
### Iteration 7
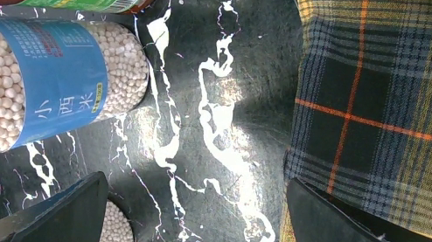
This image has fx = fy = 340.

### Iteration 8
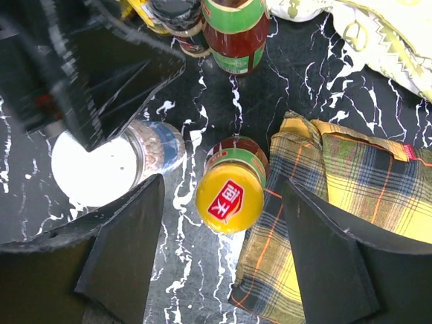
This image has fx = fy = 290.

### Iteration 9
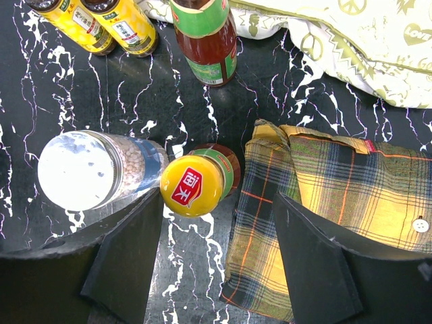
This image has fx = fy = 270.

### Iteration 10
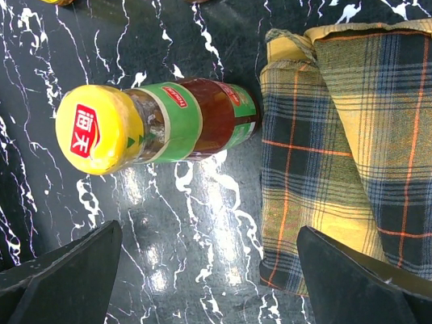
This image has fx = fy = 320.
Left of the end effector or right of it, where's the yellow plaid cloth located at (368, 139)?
right

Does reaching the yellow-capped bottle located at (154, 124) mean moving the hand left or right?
left

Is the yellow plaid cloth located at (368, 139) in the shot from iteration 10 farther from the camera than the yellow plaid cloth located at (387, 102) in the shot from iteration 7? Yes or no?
Yes.

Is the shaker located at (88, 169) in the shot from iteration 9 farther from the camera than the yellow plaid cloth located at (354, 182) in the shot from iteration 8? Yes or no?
No.

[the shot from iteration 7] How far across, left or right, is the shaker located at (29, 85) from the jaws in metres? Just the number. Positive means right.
-0.066

